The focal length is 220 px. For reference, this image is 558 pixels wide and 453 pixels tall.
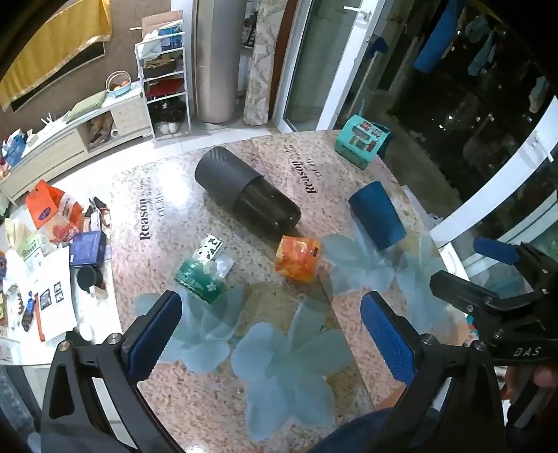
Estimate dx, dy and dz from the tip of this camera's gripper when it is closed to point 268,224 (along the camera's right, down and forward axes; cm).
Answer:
(-0.8, -4.5, 17.9)

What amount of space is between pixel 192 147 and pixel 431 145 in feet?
8.307

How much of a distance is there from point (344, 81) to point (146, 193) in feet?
3.524

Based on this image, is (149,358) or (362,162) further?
(362,162)

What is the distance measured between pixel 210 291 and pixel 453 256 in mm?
858

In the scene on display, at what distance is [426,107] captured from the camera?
1.730 metres

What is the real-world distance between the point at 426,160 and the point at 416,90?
90.9 centimetres

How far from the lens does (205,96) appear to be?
4.379 feet

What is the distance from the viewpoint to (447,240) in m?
0.649

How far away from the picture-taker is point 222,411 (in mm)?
220

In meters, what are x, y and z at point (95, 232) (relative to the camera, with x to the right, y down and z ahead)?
(-0.962, 0.002, 0.856)

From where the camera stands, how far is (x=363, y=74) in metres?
1.334

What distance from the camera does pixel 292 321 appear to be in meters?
0.301

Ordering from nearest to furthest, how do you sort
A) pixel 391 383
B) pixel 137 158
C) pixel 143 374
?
pixel 143 374
pixel 391 383
pixel 137 158

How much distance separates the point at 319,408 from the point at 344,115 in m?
2.303

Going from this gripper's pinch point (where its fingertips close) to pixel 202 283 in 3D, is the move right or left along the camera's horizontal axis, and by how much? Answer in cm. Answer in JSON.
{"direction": "left", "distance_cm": 8.8}

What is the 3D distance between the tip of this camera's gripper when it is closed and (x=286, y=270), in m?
0.166

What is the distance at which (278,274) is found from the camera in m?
0.331

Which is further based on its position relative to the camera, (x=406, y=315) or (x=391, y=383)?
(x=406, y=315)

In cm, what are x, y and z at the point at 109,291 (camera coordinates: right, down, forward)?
(-87.4, 31.6, 85.7)

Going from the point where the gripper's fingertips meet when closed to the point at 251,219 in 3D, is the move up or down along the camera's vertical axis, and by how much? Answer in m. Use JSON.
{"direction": "up", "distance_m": 0.054}

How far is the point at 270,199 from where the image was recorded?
0.310m

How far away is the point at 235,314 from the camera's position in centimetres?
29.3

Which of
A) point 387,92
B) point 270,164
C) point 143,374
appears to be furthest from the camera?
point 387,92

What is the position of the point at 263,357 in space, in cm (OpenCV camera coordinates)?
(-1.6, 18.0, 26.9)

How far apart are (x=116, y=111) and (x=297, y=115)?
145.8cm

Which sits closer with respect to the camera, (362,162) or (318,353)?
(318,353)
